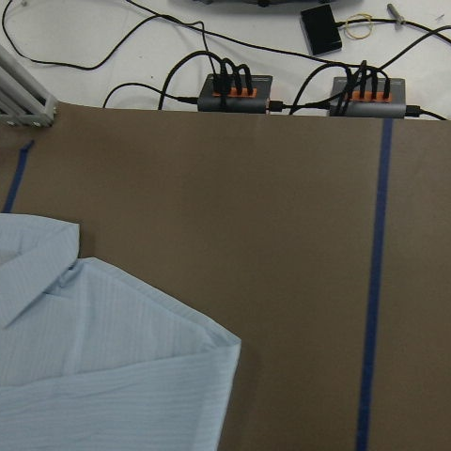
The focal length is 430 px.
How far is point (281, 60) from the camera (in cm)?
61.5
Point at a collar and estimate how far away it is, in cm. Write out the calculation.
Location: (44, 244)
Edge pixels: (24, 215), (24, 310)
Apparent size = 310 - 215 = 95 px
Actual size ≈ 10.3 cm
Depth = focal length × actual size / apparent size = 430 × 10.3 / 95 = 46.6 cm
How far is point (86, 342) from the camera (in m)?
0.423
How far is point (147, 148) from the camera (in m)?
0.479
